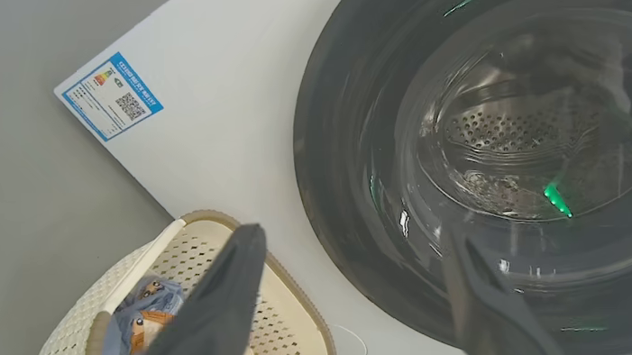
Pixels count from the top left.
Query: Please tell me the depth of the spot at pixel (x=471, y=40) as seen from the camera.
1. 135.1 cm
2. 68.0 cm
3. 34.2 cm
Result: 3. 34.2 cm
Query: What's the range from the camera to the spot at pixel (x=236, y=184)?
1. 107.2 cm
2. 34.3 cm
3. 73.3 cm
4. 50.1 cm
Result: 4. 50.1 cm
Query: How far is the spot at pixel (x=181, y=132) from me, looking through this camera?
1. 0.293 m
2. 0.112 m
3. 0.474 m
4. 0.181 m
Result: 3. 0.474 m
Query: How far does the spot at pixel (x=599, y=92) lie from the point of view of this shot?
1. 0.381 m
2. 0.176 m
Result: 1. 0.381 m
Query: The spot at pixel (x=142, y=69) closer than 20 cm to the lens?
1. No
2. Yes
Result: 1. No
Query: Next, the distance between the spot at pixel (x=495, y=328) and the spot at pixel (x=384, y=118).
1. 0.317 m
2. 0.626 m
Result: 1. 0.317 m
